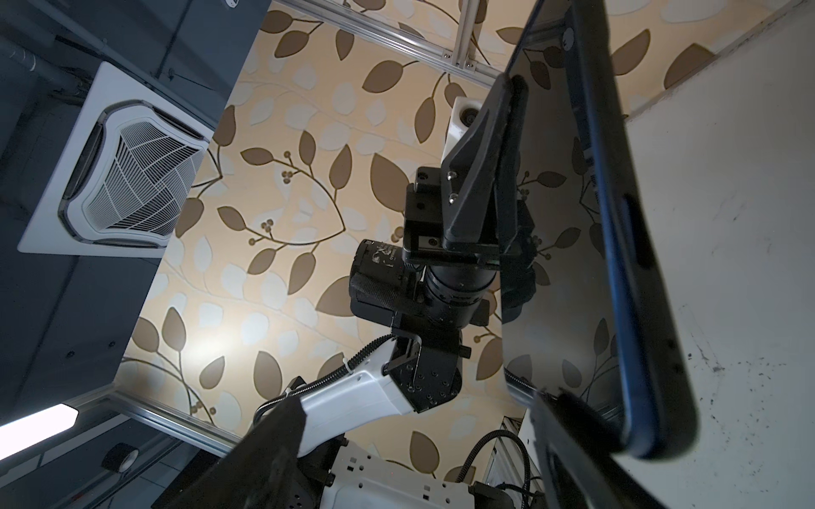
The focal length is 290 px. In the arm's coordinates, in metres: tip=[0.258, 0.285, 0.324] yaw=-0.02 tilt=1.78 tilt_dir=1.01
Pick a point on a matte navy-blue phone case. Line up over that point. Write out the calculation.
Matte navy-blue phone case: pixel (626, 264)
Spot straight below the gripper: right of the image
Gap right in the image ≈ 0.059 m (measured parallel to the ground, though from here the point appears left of the landing spot)
Gap up in the image ≈ -0.033 m
Image right, in the arm's axes = (cos(yaw), sin(yaw)) = (cos(-0.02), sin(-0.02)) = (1.000, -0.020)
Image up, in the arm's axes = (-sin(yaw), cos(yaw)) = (0.020, 1.000)
Move = gap right · image right + gap up · image up = 0.059 · (1.000, -0.020) + (-0.033) · (0.020, 1.000) = (0.058, -0.034) m
New position = tip + move = (0.258, 0.285) + (0.058, -0.034) = (0.316, 0.251) m
Distance to move = √(0.058² + (-0.034)²) = 0.067 m
Lined up before the move (within 0.02 m)? 0.067 ≥ 0.02, so no
